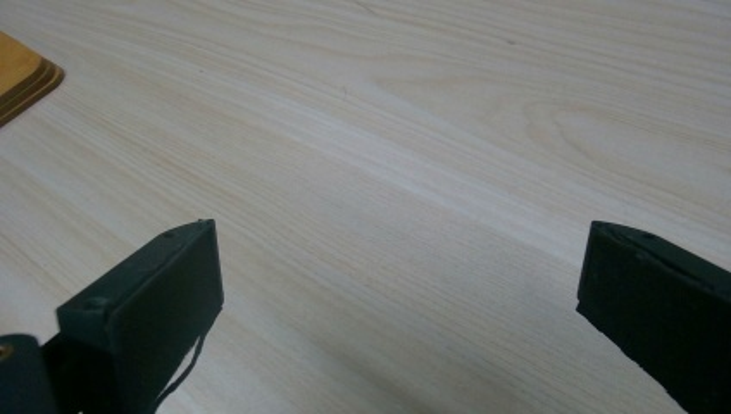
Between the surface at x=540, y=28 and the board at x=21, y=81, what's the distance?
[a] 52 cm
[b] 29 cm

[b] 29 cm

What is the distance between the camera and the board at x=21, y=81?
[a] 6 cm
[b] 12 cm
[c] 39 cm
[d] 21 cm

[d] 21 cm

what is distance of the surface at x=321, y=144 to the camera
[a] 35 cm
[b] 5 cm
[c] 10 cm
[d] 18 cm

[d] 18 cm

